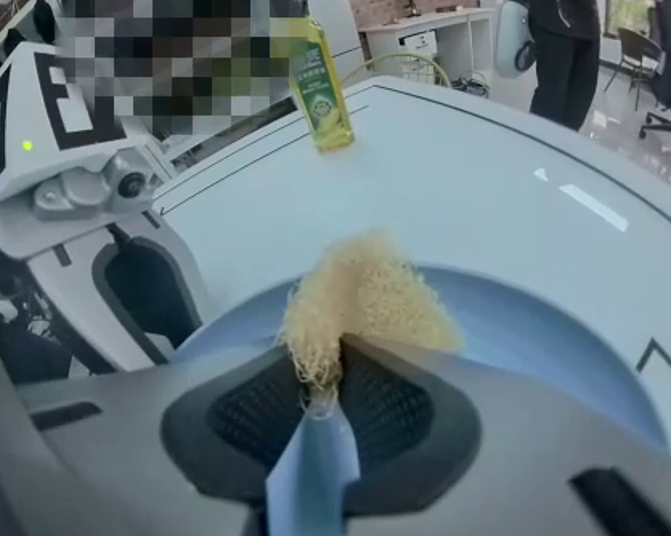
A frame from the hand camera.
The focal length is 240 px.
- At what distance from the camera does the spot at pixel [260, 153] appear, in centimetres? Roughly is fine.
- The spot at pixel [260, 153] sits about 33 cm away.
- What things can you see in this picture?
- A gripper holding a tan, stringy-looking item, a blue round dish, a bottle of yellow liquid, a white table, another robot gripper, chairs and a person in dark trousers.
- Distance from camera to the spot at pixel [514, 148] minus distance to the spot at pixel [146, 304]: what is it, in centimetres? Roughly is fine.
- About 5 cm.
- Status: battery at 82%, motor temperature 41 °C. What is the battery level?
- The battery is at 82%.
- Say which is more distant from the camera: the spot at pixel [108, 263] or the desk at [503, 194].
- The desk at [503, 194] is further away.
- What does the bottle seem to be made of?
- It seems to be made of clear plastic.
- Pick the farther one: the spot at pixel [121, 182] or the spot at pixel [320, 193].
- The spot at pixel [320, 193] is the more distant one.
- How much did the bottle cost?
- Can't tell from the photo.
